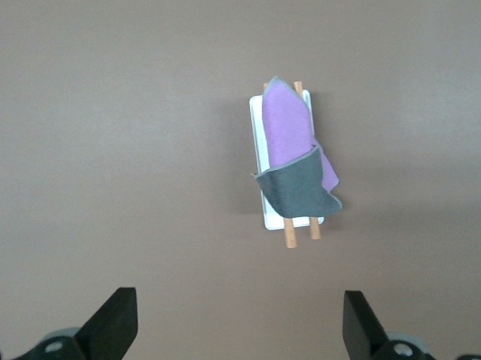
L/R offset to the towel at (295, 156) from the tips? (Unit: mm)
56 mm right
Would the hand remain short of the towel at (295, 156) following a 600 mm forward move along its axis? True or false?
False
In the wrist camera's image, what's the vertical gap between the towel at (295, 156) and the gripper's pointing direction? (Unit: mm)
62 mm up
